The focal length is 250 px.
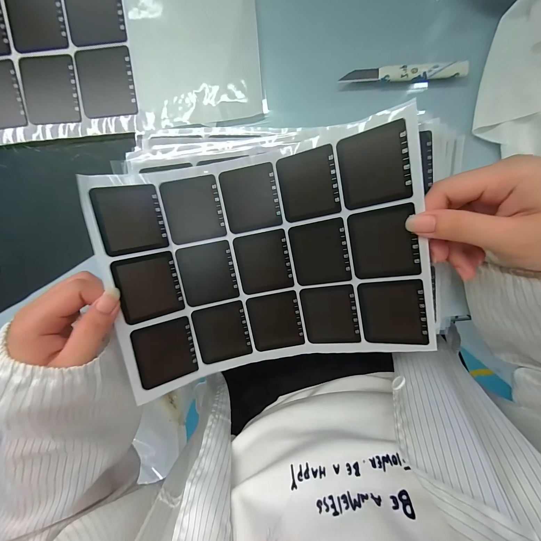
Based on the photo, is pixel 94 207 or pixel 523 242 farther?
pixel 94 207

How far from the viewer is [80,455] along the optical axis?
209 mm

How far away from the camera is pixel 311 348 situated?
0.247 meters

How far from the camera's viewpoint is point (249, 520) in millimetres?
189

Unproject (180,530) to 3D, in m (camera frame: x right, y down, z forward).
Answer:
(-0.067, 0.194, 0.187)

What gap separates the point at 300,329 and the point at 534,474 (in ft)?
0.603

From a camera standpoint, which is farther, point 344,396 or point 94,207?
point 344,396

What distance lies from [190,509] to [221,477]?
30 millimetres

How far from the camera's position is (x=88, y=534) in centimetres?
21.3

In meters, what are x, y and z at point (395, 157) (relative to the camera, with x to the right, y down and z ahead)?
(0.093, -0.084, 0.186)

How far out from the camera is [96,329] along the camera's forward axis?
0.186 meters

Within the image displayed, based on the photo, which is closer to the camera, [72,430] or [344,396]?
[72,430]

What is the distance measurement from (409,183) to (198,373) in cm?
24.4

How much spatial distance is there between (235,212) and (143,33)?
0.574 ft

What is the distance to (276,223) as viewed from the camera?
0.231 metres

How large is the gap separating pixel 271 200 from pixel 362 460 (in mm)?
234

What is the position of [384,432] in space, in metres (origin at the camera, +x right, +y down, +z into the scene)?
(0.103, 0.146, 0.226)

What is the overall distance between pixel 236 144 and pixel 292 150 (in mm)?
51

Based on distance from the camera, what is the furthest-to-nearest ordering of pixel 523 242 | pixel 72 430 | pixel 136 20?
pixel 136 20 > pixel 72 430 > pixel 523 242

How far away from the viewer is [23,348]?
0.174 m

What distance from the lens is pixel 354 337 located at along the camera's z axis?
0.229m

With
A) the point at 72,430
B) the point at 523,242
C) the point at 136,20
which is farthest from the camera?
the point at 136,20

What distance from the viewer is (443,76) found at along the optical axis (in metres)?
0.216
